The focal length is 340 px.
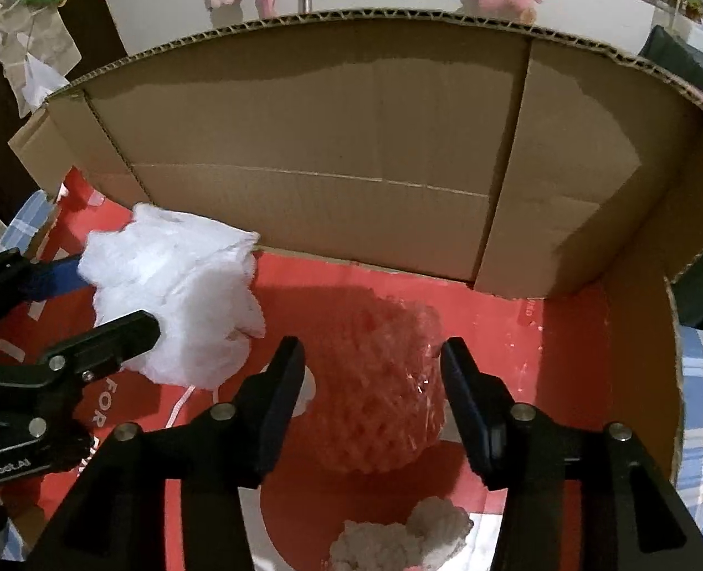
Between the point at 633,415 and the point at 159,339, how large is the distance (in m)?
0.196

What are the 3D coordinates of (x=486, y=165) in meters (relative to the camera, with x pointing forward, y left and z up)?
(0.110, -0.048, 0.042)

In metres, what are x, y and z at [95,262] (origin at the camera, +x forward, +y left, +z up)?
(0.127, 0.120, 0.008)

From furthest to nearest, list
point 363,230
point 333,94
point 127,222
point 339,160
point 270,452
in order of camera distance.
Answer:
1. point 127,222
2. point 363,230
3. point 339,160
4. point 333,94
5. point 270,452

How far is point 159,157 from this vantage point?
15.8 cm

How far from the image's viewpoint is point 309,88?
103 mm

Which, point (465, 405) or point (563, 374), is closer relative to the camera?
point (465, 405)

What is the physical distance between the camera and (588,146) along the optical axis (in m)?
0.085

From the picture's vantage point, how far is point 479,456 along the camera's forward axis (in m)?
0.066

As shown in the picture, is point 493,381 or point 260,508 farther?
point 260,508

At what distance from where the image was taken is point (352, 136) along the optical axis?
11.7 cm

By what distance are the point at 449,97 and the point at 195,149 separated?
0.397 ft

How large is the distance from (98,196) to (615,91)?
1.026ft

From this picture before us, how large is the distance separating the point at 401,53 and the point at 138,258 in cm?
13.5

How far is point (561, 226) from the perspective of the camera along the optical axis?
12.0cm

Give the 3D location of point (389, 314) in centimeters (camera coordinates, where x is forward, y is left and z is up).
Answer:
(15.8, -1.8, -1.3)

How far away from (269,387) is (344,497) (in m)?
0.088

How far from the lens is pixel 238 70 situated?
10.1 centimetres

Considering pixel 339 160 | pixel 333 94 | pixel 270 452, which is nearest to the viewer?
pixel 270 452

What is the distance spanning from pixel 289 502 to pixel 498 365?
12.3cm

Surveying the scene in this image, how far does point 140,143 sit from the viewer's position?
0.497ft

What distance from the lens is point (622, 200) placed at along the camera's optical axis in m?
0.096

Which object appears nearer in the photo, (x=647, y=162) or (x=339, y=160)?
(x=647, y=162)
